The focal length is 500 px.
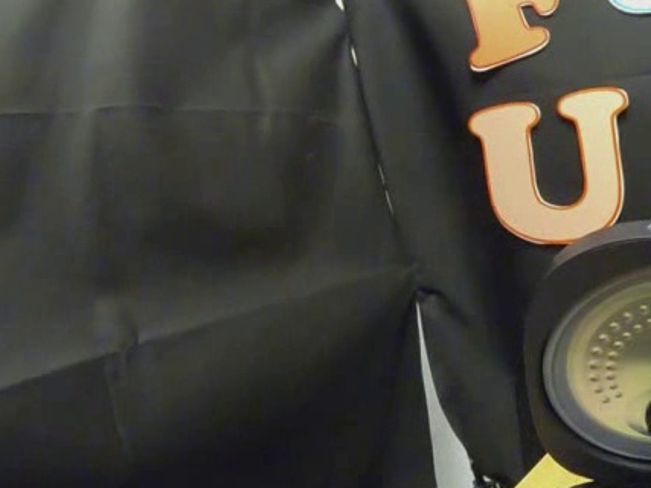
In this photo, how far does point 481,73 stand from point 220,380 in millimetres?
803

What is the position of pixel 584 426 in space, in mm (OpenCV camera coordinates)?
(203, 165, 322)

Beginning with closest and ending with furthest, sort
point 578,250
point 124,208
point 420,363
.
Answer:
point 578,250, point 124,208, point 420,363

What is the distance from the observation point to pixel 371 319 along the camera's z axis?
97.3cm

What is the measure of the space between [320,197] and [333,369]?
37.2 cm

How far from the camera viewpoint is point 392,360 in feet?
3.29

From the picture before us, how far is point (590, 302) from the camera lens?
0.28 metres

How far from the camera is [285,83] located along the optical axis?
943 mm

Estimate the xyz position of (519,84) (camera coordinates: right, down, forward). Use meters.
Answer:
(0.342, -0.362, 0.844)

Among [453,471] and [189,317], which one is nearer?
[189,317]

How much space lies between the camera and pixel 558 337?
305 mm

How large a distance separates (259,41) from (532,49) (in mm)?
528

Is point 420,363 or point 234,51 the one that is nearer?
point 234,51

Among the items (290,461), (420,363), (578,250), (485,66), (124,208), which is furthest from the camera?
(420,363)

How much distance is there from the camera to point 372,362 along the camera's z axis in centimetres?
95.7

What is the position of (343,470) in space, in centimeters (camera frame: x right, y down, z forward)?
(1.3, 49.5, 86.2)

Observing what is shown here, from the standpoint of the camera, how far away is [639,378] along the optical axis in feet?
0.98

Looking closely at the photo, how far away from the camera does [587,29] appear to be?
28.23 inches

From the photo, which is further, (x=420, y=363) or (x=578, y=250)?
(x=420, y=363)

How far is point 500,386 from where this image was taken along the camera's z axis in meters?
0.99

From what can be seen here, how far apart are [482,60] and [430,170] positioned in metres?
0.29

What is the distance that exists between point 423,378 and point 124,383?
0.71 meters

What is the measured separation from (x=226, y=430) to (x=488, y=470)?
2.318ft
